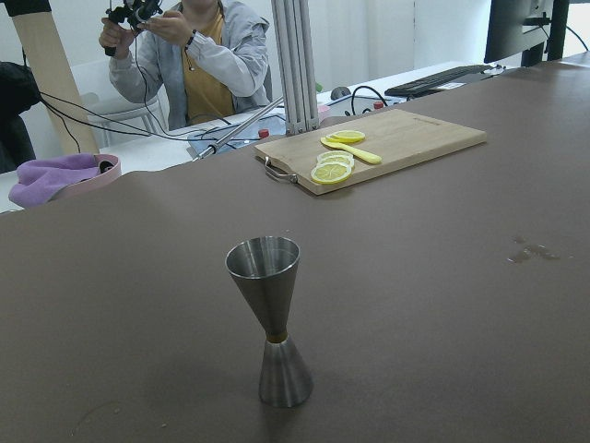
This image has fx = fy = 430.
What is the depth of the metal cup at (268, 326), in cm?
31.1
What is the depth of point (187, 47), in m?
1.34
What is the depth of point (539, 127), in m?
0.75
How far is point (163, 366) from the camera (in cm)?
35.3
